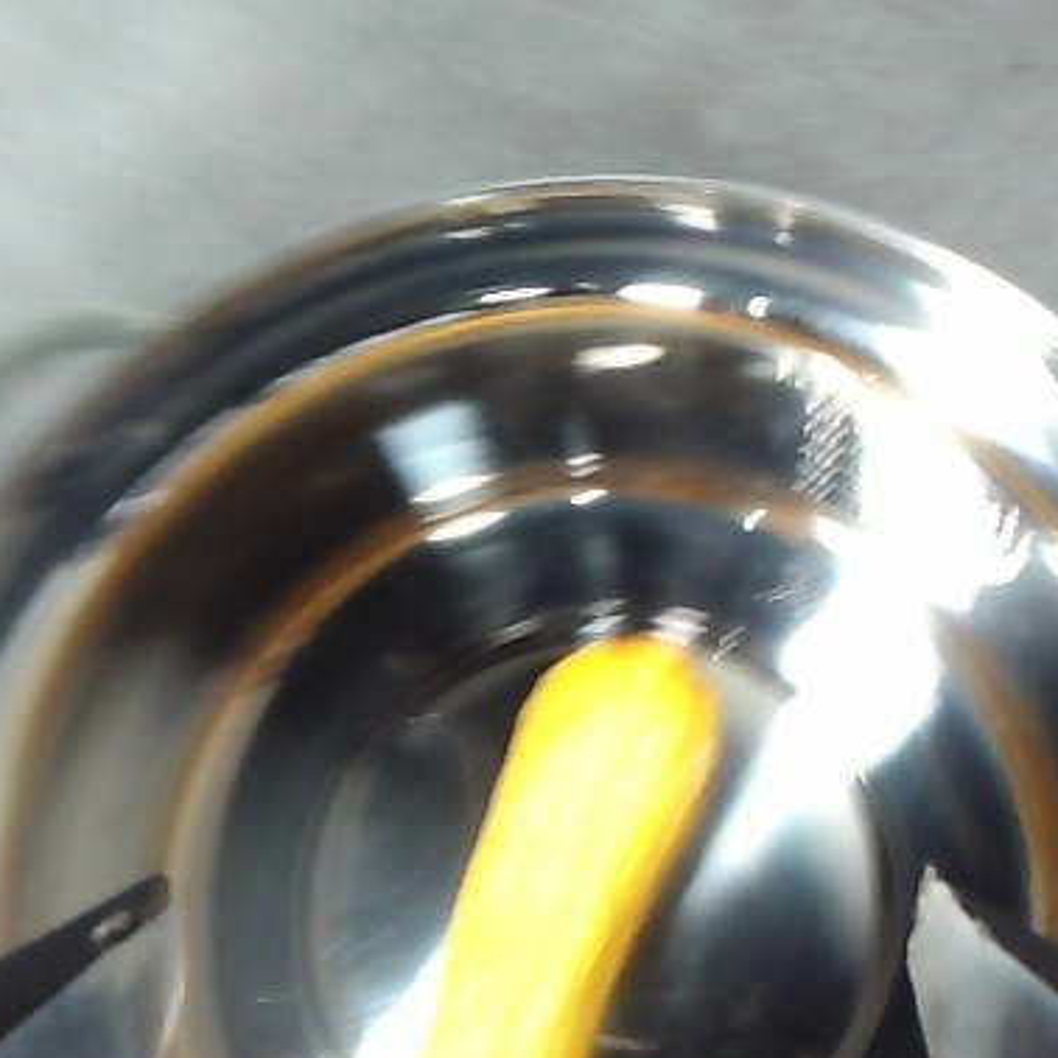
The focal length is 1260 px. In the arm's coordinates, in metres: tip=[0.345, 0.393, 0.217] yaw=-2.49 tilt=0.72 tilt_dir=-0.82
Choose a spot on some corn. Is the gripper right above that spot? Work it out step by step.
Corn: at (597, 796)
Going straight down, the gripper lands at: (591, 1001)
Offset right in the picture ≈ 0.002 m
Offset up in the picture ≈ 0.039 m
Picture right, in the arm's axes = (cos(yaw), sin(yaw)) = (cos(-2.49), sin(-2.49)) = (-0.795, -0.606)
Picture up, in the arm's axes = (-sin(yaw), cos(yaw)) = (0.606, -0.795)
Move = offset right × picture right + offset up × picture up = 0.002 × (-0.795, -0.606) + 0.039 × (0.606, -0.795) = (0.022, -0.032) m
Target = tip + move = (0.345, 0.393) + (0.022, -0.032) = (0.367, 0.361) m
Distance to move = √(0.022² + (-0.032)²) = 0.039 m
Lined up (within 0.02 m)? 0.039 ≥ 0.02, so no
